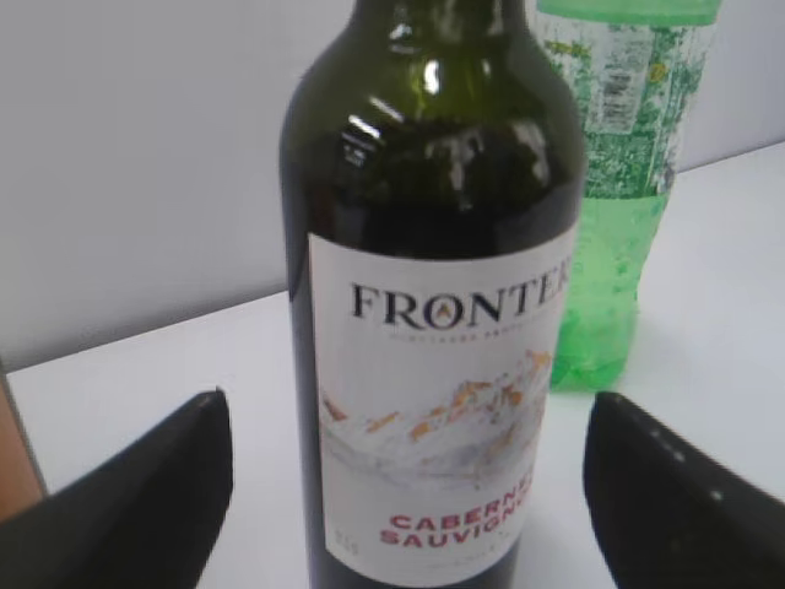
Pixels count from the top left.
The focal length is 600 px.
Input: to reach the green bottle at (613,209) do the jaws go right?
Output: yes
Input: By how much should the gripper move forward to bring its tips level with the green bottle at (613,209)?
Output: 0.111 m
